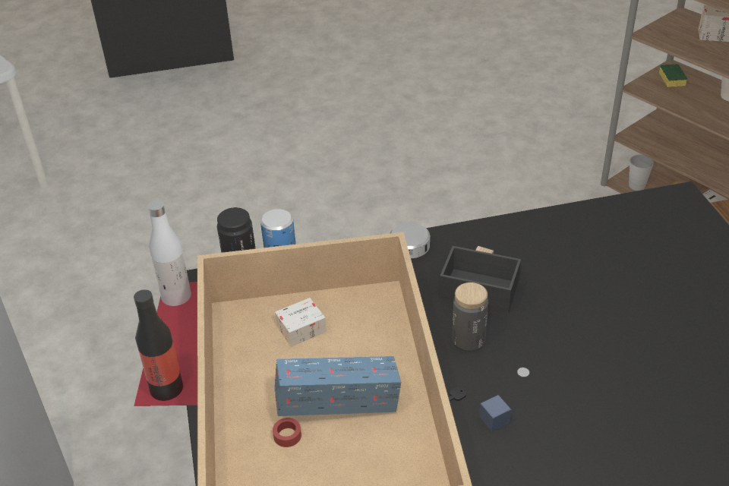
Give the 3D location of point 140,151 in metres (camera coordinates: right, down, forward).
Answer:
(-0.811, -0.332, 3.368)

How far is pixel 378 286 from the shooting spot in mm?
1865

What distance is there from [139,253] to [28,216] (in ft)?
1.494

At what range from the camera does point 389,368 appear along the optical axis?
5.250ft

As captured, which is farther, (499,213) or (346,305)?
(499,213)

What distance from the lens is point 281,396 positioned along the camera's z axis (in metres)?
1.548

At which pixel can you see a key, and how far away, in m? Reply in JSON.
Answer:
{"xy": [457, 394], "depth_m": 1.645}

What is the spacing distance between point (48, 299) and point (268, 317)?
123.8 cm

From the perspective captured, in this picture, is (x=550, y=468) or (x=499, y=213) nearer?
(x=550, y=468)

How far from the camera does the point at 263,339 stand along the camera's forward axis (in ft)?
5.789

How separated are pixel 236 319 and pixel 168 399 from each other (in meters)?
0.222

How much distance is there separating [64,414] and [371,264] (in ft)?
3.573

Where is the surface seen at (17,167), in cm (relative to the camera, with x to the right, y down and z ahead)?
(-124.1, -27.0, 331.6)

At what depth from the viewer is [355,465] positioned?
1538mm

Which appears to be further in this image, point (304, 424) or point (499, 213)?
point (499, 213)

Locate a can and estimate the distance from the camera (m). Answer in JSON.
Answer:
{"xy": [414, 238], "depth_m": 1.926}

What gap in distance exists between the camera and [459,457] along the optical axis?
4.597 feet

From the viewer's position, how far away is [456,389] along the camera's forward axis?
165.5 cm

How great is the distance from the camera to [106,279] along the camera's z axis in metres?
2.846
